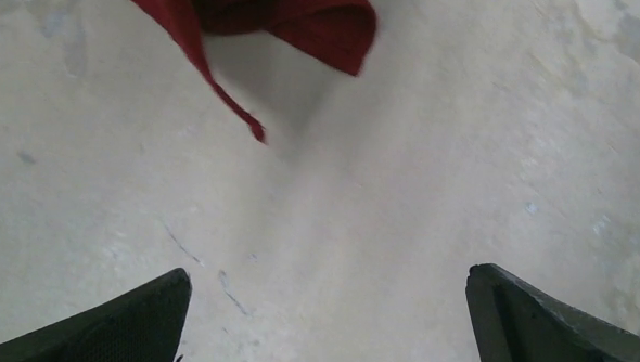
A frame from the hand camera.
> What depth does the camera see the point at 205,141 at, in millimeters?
271 mm
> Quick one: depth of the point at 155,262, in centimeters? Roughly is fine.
27 cm
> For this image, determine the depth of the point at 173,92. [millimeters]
272 mm
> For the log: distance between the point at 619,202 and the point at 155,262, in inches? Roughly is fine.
11 in
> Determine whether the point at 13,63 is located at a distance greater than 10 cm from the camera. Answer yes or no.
Yes
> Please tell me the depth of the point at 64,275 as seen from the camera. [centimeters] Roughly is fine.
27 cm
